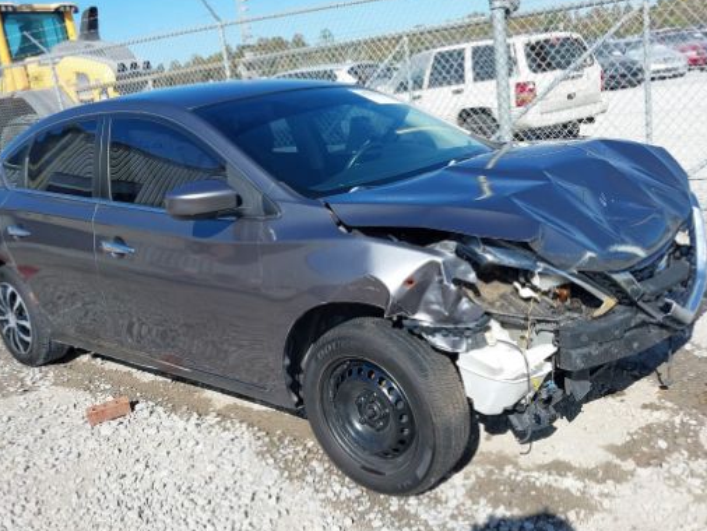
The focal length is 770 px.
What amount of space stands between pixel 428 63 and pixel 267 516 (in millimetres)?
7548

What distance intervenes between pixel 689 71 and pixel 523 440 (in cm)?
804

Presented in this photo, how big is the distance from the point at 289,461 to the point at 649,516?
65.4 inches

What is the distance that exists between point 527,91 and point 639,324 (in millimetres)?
6614

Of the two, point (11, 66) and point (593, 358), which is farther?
point (11, 66)

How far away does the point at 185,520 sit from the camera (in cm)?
346

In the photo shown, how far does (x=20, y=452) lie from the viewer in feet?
14.1

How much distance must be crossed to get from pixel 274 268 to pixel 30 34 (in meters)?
12.5

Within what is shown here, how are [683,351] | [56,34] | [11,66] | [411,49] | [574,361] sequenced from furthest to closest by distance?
[56,34]
[11,66]
[411,49]
[683,351]
[574,361]

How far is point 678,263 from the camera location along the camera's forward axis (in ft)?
11.6

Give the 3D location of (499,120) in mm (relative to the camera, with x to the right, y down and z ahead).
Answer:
(1312, -1299, 6908)

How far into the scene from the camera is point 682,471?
3.33 meters

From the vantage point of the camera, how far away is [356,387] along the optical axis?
3317 millimetres

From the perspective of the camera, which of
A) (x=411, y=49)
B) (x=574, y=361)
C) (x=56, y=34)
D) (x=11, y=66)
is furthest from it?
(x=56, y=34)

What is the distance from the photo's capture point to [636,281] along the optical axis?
10.3 ft

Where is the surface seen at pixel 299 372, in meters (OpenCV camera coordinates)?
(-0.25, 0.51, 3.63)

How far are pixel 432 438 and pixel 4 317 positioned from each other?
367 cm

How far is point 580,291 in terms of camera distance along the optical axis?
10.4 ft

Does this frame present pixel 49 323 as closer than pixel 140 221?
No

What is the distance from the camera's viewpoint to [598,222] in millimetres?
3216

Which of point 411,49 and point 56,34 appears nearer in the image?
point 411,49

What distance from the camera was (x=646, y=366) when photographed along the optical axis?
14.0ft

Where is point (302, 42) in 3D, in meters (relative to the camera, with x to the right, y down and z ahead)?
(-0.61, -2.65, 9.14)
